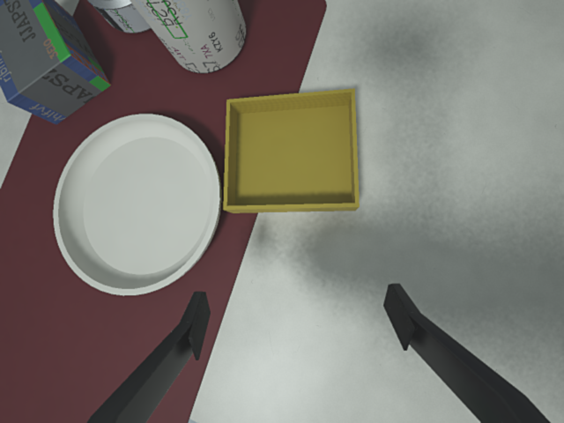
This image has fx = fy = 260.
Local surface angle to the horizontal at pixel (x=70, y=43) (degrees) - 89 deg
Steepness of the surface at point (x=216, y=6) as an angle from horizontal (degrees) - 90 deg
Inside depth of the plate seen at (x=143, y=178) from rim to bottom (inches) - 0.6 inches
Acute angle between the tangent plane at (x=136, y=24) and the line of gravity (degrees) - 0 deg
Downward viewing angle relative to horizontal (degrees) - 79 deg
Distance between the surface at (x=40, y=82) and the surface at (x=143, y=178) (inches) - 4.6 inches
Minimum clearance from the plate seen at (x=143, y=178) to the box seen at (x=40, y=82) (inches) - 2.1 inches
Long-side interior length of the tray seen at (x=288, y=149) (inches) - 3.8 inches
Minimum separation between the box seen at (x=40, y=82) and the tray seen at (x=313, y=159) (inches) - 5.4 inches
